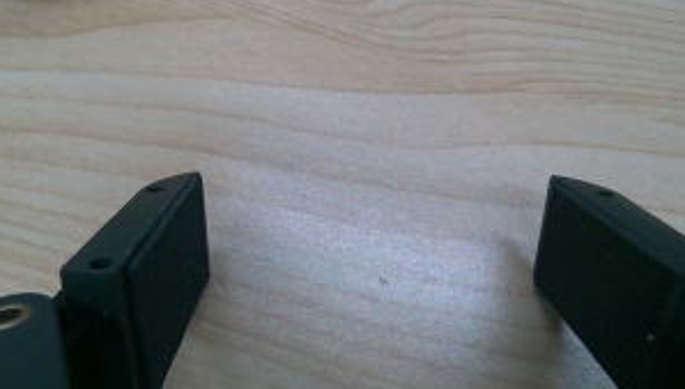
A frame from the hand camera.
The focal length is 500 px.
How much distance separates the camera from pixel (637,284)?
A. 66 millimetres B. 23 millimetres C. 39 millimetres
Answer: A.
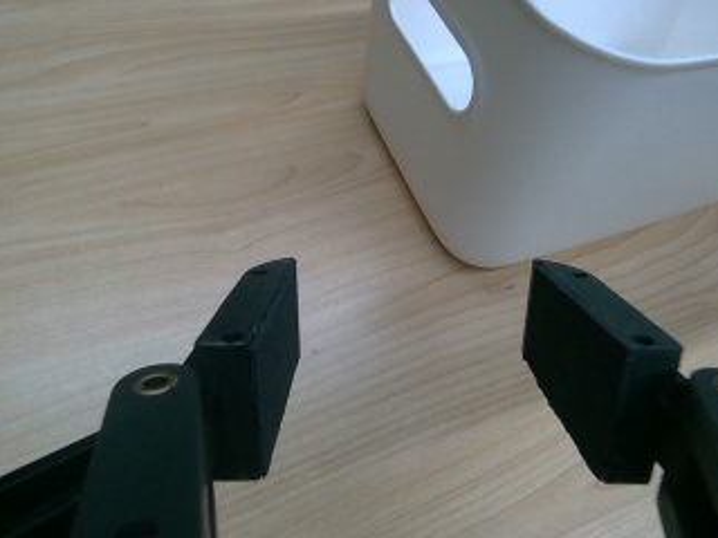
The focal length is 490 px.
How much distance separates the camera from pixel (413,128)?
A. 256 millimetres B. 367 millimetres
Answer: A.
